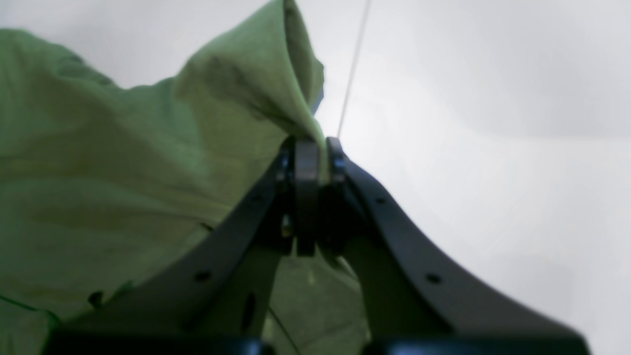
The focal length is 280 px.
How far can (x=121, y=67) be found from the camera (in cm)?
19.1

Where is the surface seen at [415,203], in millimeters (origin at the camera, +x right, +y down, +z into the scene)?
(69, 18, 189)

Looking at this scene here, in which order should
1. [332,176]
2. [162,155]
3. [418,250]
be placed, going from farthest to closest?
[162,155]
[332,176]
[418,250]

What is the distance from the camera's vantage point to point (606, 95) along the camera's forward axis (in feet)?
0.60

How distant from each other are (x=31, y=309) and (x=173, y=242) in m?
0.11

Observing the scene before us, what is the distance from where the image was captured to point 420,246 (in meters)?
0.07

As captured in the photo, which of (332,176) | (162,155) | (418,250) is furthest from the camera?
(162,155)

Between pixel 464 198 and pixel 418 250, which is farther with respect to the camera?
pixel 464 198

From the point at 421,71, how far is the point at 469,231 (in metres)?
0.12

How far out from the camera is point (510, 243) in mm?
189

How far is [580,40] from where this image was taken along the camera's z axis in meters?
0.18

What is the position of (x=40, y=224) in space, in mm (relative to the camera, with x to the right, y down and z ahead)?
(-175, 30, 173)

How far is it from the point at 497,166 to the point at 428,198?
51 millimetres

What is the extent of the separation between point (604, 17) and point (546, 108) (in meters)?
0.07

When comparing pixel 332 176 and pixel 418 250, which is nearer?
pixel 418 250

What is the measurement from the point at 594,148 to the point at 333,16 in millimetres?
201

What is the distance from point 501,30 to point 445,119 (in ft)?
0.23

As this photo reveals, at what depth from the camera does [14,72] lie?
0.555ft

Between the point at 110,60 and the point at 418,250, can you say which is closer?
the point at 418,250

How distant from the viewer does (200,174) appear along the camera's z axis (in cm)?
15.7

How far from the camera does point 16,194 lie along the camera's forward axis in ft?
0.57

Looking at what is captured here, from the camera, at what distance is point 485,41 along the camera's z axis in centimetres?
18.6

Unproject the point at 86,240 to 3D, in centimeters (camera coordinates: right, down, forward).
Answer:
(-14.6, 4.0, 17.4)
